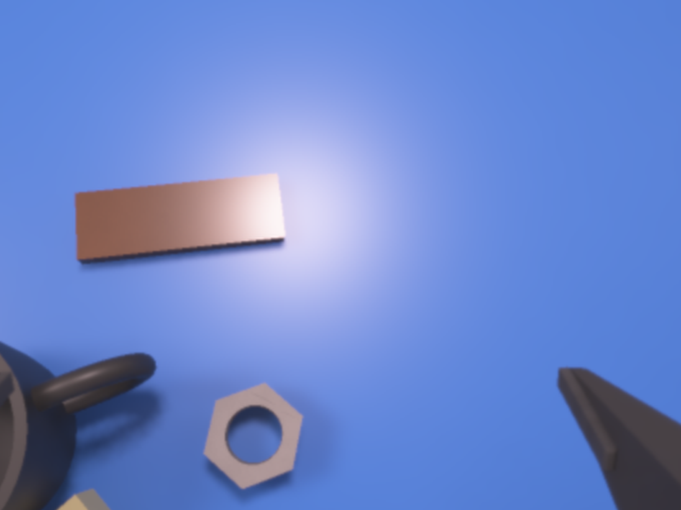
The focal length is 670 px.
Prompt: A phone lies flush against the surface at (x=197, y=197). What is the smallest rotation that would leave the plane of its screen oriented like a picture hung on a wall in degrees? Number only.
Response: 90

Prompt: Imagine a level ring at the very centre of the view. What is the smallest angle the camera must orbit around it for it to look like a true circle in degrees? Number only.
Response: 15

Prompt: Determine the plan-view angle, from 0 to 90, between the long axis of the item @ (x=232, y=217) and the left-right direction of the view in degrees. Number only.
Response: 8

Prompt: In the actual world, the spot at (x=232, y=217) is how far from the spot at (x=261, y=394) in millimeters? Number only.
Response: 87

